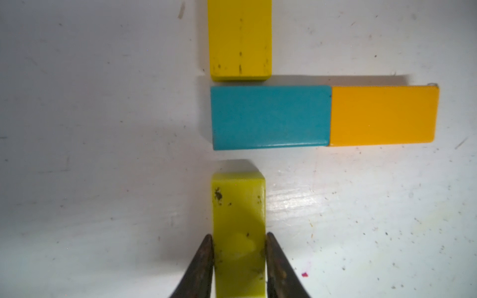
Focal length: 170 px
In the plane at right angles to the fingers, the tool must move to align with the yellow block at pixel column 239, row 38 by 0 centimeters right and 9 centimeters up.
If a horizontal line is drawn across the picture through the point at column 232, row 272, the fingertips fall above it.
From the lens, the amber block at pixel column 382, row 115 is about 9 centimeters away.
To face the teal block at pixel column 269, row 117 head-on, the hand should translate 2 centimeters right and 6 centimeters up.
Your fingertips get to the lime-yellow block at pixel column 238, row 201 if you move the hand 0 centimeters right, 3 centimeters up and 0 centimeters forward.
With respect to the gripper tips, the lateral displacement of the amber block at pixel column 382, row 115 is 7 centimeters right.
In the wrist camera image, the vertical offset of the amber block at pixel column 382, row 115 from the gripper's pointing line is 6 centimeters up.
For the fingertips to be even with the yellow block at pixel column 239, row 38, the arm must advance 3 centimeters.
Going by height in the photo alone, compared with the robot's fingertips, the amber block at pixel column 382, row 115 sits higher.
